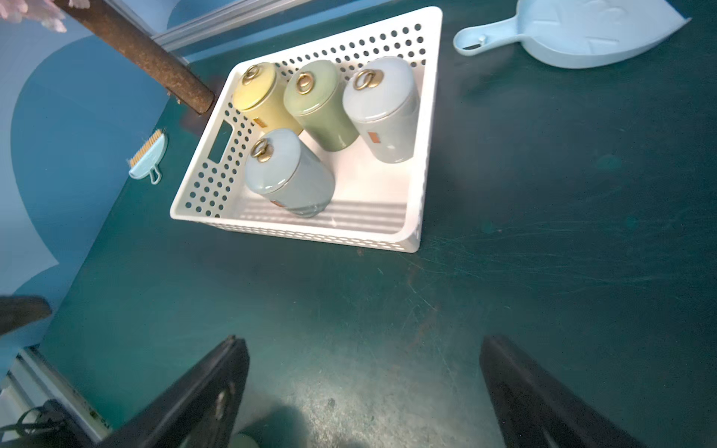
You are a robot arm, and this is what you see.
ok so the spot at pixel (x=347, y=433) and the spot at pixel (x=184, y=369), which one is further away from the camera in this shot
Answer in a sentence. The spot at pixel (x=184, y=369) is the farther one.
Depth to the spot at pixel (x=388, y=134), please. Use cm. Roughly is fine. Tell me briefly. Approximately 28 cm.
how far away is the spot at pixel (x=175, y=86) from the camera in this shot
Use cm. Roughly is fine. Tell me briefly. Looks like 50 cm.
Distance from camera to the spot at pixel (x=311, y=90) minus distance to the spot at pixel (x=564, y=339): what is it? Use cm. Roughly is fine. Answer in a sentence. It's 10 cm farther away.
